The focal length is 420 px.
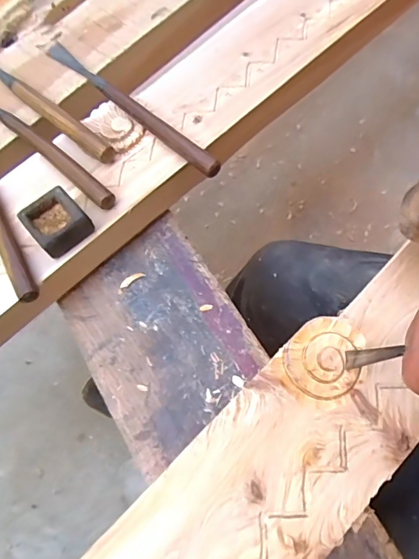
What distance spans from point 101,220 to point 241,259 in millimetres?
648

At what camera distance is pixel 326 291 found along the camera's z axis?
47.3 centimetres

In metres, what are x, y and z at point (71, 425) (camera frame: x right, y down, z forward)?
(-0.293, 0.309, 0.894)

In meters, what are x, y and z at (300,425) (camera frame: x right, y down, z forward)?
(0.068, 0.110, 0.318)

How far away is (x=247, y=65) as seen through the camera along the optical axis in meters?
0.454

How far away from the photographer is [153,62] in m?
0.512

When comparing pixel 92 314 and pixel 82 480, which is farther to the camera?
pixel 82 480

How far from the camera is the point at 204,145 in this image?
41.8cm

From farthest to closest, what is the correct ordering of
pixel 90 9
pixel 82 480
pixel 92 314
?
1. pixel 82 480
2. pixel 90 9
3. pixel 92 314

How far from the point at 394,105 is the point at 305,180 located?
34.0 cm

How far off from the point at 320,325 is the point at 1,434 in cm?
81.6

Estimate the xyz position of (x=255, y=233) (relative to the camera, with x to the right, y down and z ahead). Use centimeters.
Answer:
(11.4, -11.4, 104.5)

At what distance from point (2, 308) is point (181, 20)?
1.289 ft

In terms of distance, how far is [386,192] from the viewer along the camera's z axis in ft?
3.425

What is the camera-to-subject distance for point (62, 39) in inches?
19.02

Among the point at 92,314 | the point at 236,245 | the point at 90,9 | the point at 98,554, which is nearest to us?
the point at 98,554

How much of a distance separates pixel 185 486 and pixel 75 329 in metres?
0.187

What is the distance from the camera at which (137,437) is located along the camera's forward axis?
0.371 meters

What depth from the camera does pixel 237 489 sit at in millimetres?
303

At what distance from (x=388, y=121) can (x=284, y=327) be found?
0.894 meters

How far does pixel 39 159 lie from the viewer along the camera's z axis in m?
0.417

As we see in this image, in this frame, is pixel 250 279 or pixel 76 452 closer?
pixel 250 279
